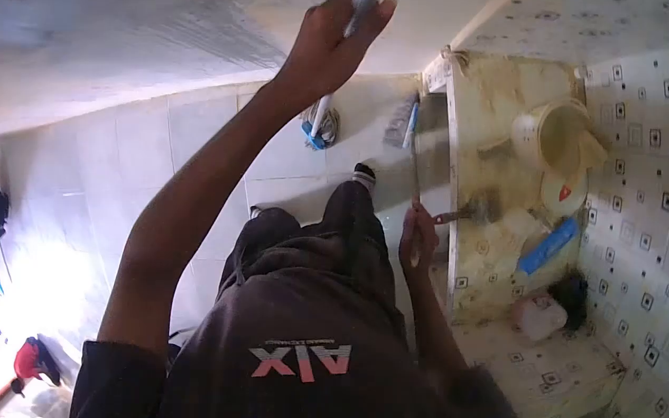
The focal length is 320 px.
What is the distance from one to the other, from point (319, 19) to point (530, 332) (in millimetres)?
973

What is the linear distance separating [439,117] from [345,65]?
115.1 cm

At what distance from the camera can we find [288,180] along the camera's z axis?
1523 millimetres

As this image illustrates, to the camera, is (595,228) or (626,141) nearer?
(626,141)

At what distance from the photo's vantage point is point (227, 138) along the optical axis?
289 millimetres

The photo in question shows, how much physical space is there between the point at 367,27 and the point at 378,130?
3.942 feet

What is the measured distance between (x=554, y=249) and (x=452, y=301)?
0.374 meters

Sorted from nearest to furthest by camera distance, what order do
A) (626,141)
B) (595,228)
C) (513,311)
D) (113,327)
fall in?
(113,327), (626,141), (595,228), (513,311)

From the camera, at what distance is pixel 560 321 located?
2.387ft

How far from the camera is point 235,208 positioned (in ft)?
5.111

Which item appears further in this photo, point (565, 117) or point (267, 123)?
point (565, 117)

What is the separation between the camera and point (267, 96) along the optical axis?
0.919 ft

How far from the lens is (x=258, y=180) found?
1.502 metres

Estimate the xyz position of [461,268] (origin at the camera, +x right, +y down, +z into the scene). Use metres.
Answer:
(0.382, 0.183, 0.915)

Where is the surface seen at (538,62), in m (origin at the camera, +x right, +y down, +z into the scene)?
(0.588, -0.417, 0.727)

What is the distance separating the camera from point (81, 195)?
190.6 cm

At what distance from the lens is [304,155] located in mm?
1456

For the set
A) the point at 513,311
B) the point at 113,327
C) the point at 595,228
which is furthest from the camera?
the point at 513,311

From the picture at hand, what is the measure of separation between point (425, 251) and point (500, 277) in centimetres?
50.2

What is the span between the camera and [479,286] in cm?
92.1

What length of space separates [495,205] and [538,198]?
0.145m

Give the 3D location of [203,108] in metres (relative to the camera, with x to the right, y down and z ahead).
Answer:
(-0.692, -0.513, 1.536)
